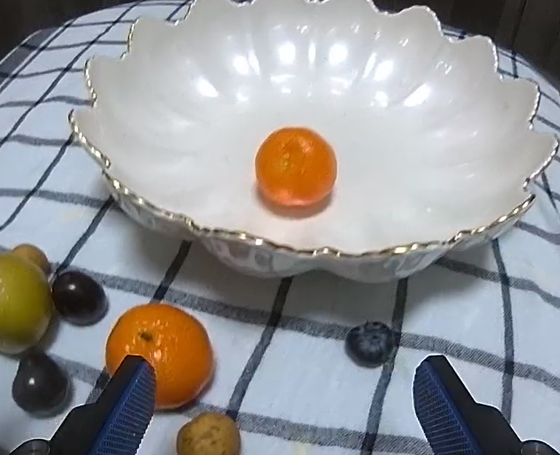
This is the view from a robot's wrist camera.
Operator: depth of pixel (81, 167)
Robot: 286 millimetres.
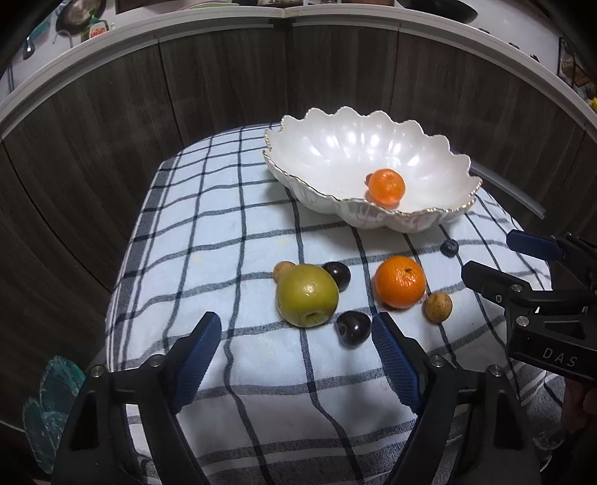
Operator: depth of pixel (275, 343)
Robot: 169 millimetres.
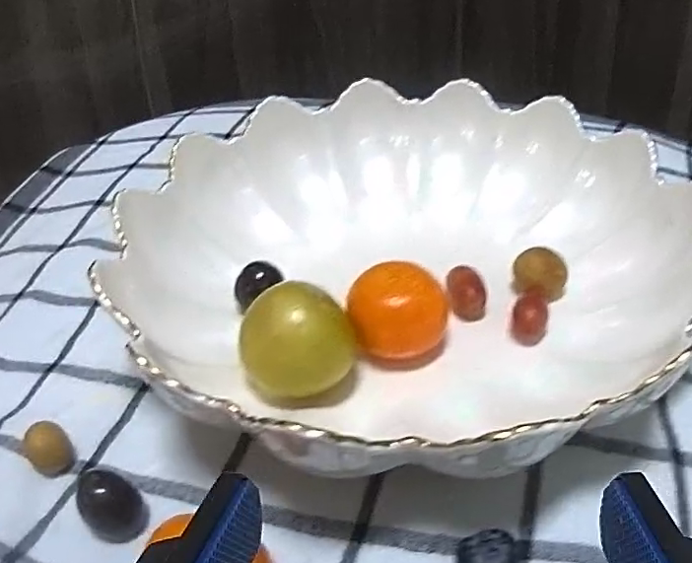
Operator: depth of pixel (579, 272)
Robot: 300 millimetres.
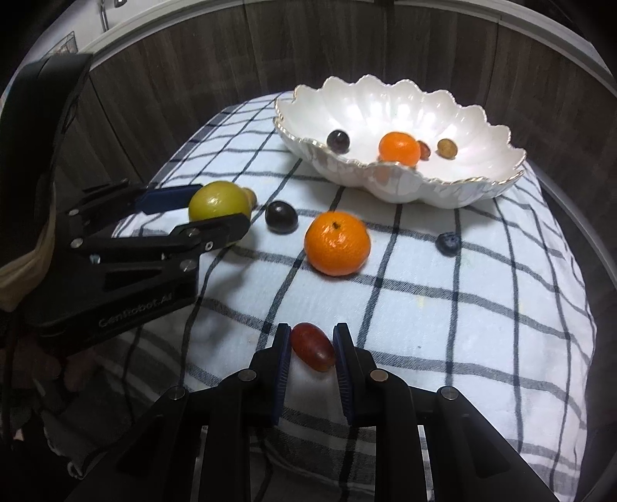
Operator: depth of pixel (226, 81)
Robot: 432 millimetres.
